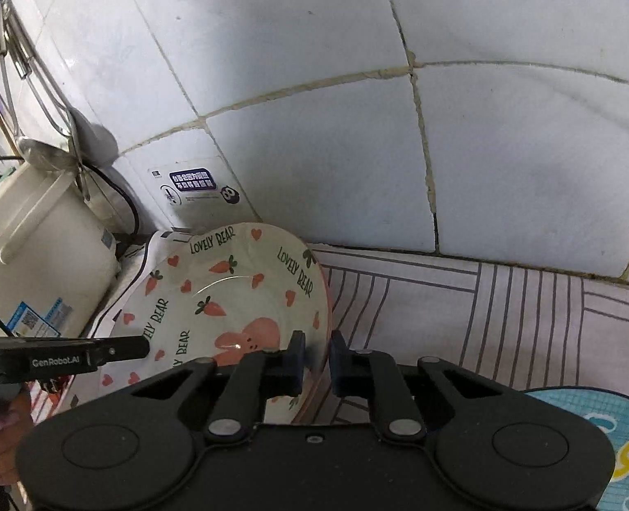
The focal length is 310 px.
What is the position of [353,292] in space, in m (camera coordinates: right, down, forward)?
(0.026, 0.025, 0.202)

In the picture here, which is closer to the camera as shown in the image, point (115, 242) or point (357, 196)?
point (357, 196)

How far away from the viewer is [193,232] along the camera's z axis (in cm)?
33.3

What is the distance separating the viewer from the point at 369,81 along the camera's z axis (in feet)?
0.443

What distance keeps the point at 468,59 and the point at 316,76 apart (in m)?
0.079

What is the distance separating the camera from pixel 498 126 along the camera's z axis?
4.79 inches

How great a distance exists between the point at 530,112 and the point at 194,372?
6.88 inches

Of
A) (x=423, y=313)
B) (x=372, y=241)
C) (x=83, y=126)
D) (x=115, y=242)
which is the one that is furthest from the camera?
(x=115, y=242)

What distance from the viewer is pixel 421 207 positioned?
187 mm

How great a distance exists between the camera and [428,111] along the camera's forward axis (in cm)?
13.5

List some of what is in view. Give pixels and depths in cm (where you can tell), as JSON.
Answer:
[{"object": "blue plate", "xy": [622, 423]}, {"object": "tiled wall", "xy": [482, 151], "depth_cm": 13.7}, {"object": "striped mat", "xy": [462, 314], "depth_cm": 16.3}]

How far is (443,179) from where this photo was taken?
163mm

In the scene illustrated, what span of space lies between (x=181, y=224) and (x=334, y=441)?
1.103ft

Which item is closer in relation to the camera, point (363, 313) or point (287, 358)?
point (287, 358)

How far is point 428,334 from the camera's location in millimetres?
164

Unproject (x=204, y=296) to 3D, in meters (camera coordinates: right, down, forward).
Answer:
(-0.086, 0.032, 0.227)

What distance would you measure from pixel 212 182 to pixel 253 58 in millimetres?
130

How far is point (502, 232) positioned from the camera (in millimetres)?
170
